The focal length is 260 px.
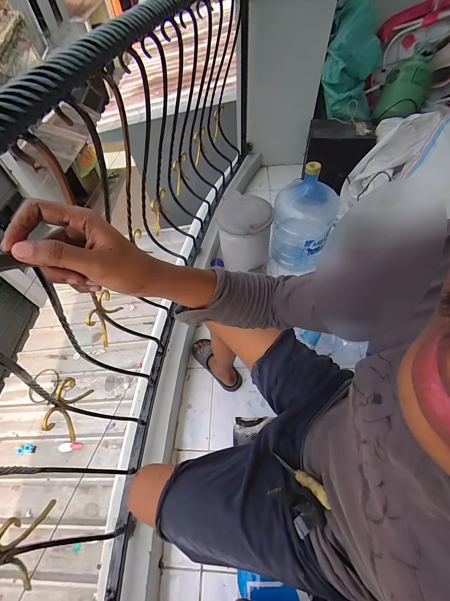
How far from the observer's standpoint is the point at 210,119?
142.3cm

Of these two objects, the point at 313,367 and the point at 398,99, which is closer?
the point at 313,367

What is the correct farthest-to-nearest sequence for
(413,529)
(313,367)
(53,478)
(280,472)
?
(53,478), (313,367), (280,472), (413,529)

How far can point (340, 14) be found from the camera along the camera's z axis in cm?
146.8

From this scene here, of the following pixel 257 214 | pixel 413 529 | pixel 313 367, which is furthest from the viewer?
pixel 257 214

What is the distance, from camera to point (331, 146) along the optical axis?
54.02 inches

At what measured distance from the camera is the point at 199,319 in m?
0.36

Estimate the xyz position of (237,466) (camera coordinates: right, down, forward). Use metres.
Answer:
(0.024, 0.332, 0.518)

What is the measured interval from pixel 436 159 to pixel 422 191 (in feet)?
0.49

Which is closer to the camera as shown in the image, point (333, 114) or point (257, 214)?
point (257, 214)

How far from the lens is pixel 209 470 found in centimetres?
51.7

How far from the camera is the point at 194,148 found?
4.481ft

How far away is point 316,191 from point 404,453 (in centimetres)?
108.1

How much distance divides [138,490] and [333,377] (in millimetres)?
466

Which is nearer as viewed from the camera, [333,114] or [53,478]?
[333,114]

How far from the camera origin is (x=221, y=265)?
4.390 feet

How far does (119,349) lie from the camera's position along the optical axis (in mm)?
2272

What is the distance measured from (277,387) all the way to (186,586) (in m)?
0.68

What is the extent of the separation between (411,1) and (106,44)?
2.05m

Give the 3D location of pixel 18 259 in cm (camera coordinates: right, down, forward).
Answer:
(-16.4, -3.3, 20.5)

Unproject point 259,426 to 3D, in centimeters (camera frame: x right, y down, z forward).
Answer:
(8.5, 31.4, 64.6)

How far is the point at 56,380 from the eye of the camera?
2300 mm

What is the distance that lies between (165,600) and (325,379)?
77.4 centimetres
